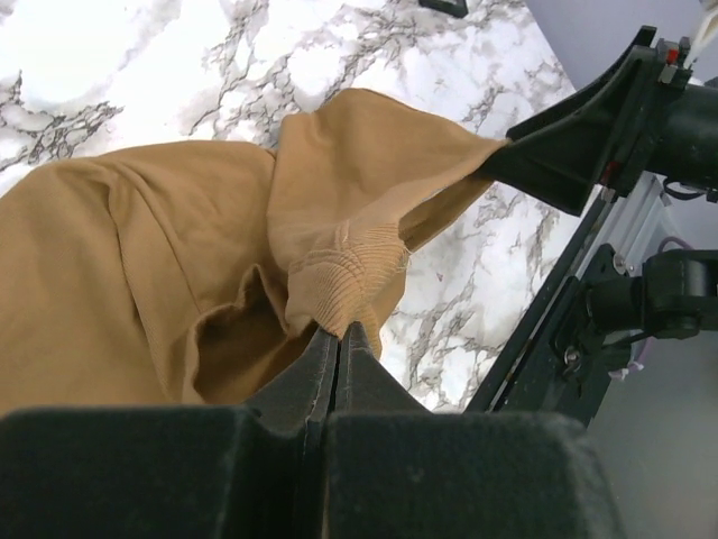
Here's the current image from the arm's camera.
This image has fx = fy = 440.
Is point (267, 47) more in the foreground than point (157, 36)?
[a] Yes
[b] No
b
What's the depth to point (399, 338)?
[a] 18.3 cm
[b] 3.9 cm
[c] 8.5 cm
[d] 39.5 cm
d
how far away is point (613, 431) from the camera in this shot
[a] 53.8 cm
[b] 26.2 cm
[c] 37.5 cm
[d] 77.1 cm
a
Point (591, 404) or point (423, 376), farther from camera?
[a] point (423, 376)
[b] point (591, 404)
b
